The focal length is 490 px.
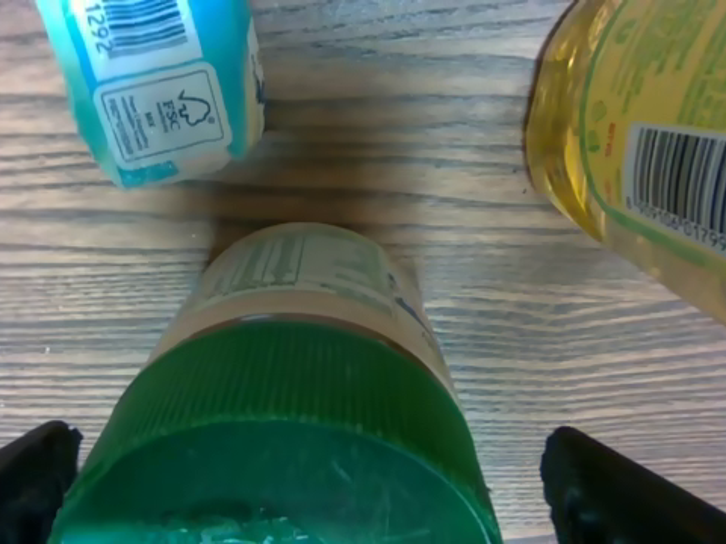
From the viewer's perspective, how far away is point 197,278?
140 millimetres

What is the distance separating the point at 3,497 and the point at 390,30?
0.122 meters

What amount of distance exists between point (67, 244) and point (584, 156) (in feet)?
0.440

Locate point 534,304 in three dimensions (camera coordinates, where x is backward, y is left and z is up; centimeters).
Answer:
(-14.9, -5.0, -1.0)

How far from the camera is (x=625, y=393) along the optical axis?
0.533 feet

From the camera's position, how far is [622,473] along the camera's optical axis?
7.6 centimetres

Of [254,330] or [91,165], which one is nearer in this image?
[254,330]

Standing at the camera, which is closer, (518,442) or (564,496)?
(564,496)

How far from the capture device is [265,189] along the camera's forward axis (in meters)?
0.131

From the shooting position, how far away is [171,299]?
14.2 cm

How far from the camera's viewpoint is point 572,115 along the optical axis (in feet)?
0.355

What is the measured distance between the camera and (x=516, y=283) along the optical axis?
0.480 feet

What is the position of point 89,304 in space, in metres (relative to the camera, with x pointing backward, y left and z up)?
(-0.141, 0.082, -0.010)

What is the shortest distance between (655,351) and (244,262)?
12.9 cm

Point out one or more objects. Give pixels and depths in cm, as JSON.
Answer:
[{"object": "teal carton", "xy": [155, 76], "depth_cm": 7.1}, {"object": "yellow bottle", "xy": [691, 151], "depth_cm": 7.3}, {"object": "lid", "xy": [285, 440], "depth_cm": 6.0}]

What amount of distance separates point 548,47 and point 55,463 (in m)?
0.140

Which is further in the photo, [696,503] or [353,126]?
[353,126]

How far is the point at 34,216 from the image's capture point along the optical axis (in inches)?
5.11
